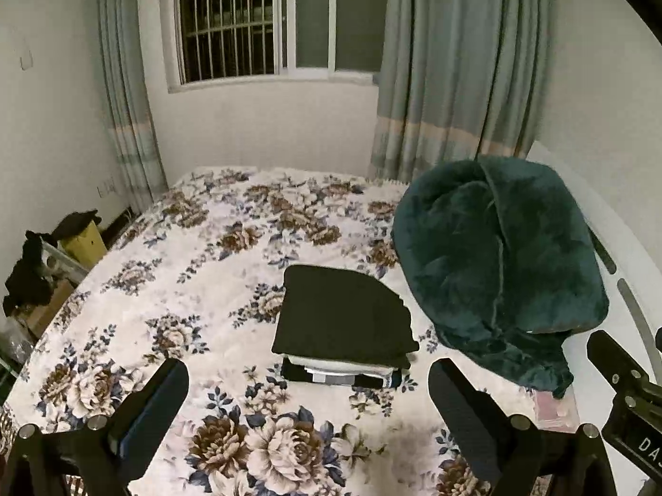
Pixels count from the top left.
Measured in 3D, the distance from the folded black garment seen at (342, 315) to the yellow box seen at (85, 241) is 1.670 m.
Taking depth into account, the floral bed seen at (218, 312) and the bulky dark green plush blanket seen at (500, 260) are 0.891 m apart.
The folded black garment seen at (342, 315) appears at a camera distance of 0.666 m.
